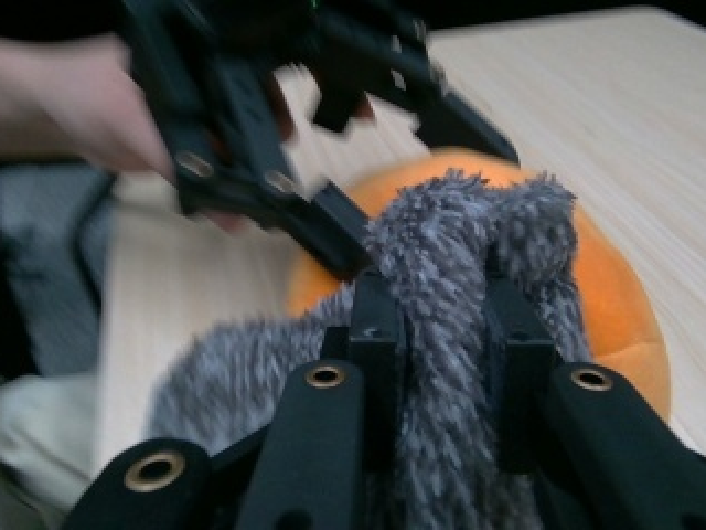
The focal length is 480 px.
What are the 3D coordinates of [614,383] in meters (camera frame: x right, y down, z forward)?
(0.037, 0.017, 0.066)

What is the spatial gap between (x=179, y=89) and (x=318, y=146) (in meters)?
0.222

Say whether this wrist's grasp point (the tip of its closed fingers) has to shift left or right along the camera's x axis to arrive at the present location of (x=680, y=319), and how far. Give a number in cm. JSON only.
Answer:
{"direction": "right", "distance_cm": 14.7}

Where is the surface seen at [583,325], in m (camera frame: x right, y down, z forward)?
(0.049, 0.013, 0.098)

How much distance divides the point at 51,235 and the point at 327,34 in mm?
1480

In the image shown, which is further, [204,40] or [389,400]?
[204,40]

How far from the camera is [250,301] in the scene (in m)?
0.250

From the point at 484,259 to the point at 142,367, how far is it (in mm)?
187

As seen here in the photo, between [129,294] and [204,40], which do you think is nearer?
[204,40]

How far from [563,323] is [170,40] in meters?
0.134

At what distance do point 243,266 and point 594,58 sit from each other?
1.331 feet

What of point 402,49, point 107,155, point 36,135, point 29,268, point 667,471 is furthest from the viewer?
point 29,268

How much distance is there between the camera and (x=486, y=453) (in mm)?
74

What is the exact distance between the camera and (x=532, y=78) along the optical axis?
1.403 ft

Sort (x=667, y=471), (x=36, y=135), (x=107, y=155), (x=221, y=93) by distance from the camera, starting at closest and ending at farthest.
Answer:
(x=667, y=471)
(x=221, y=93)
(x=107, y=155)
(x=36, y=135)

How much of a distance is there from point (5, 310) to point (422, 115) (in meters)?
0.415

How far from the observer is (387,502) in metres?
0.075

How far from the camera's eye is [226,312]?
246 millimetres

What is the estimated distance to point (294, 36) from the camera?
172mm

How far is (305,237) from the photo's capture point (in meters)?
0.146

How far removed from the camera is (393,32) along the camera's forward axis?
18.3cm

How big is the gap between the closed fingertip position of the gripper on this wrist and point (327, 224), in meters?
0.041

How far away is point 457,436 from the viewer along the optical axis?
7.4cm

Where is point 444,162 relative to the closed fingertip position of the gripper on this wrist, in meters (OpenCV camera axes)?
(0.017, -0.043, 0.058)

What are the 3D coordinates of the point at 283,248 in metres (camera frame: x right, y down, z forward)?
(-0.039, -0.009, 0.277)

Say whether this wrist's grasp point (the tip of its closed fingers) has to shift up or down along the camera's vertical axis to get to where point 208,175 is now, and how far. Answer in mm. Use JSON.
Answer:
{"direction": "up", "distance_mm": 31}
